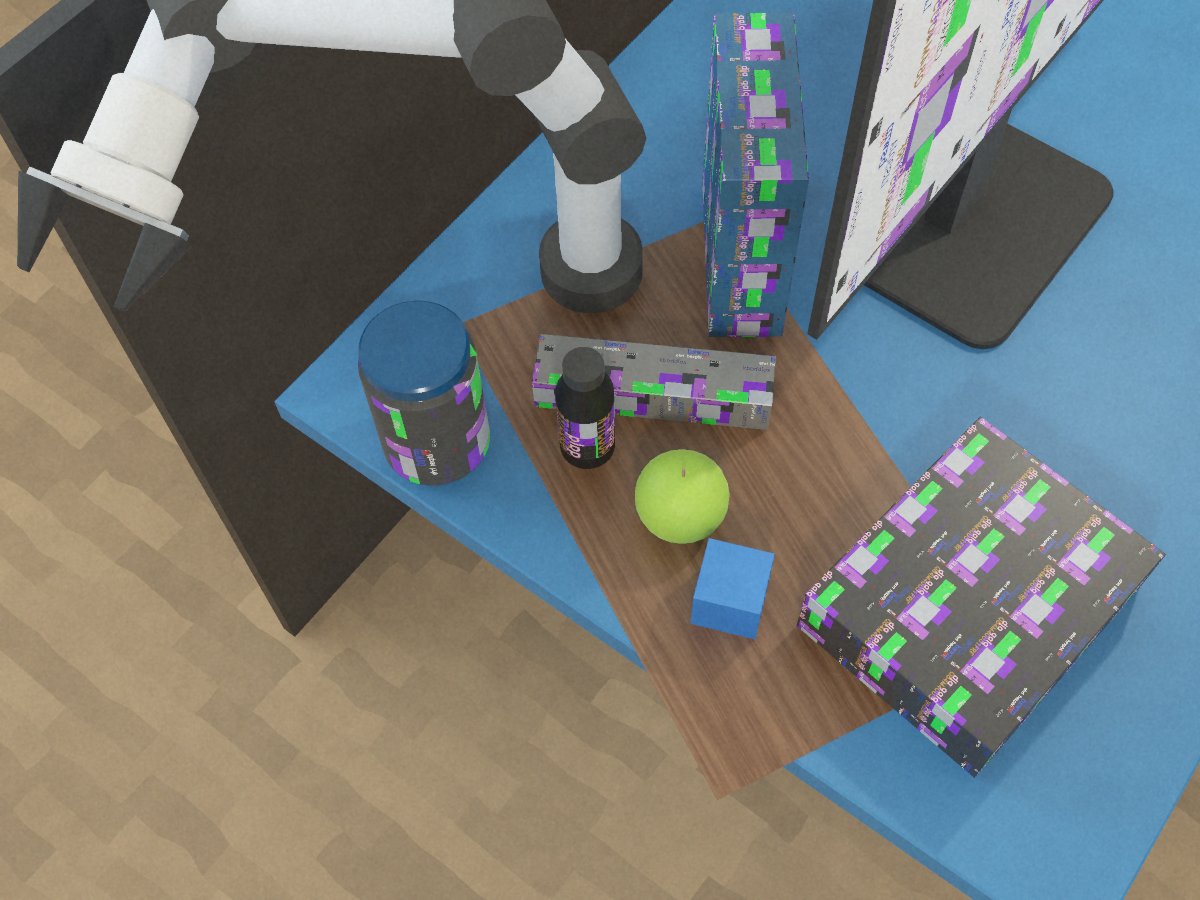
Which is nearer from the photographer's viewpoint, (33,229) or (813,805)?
(33,229)

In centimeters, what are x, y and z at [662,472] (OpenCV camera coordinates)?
(4.5, 1.6, 101.8)

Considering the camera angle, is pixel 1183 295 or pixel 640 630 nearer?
pixel 640 630

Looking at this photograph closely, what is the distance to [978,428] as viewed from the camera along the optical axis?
103.3 cm

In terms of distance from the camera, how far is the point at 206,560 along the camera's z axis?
1915 millimetres

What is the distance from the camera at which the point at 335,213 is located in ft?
4.603

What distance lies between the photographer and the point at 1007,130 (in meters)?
1.237

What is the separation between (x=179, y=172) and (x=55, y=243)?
112.3 cm

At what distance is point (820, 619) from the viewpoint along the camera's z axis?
983 millimetres

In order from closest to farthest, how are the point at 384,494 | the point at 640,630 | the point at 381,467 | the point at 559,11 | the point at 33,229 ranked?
the point at 33,229 → the point at 640,630 → the point at 381,467 → the point at 559,11 → the point at 384,494

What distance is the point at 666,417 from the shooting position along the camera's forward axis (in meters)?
1.107

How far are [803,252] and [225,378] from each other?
591 mm

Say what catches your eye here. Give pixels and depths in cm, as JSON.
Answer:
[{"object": "bottle", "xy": [585, 409], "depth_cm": 101.6}]

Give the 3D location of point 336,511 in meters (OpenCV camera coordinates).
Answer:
(-0.330, 0.077, 1.761)

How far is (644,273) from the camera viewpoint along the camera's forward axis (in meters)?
1.180

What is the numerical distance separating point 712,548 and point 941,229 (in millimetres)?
377

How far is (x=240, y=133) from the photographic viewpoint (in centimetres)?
121.6

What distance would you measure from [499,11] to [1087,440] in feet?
1.848
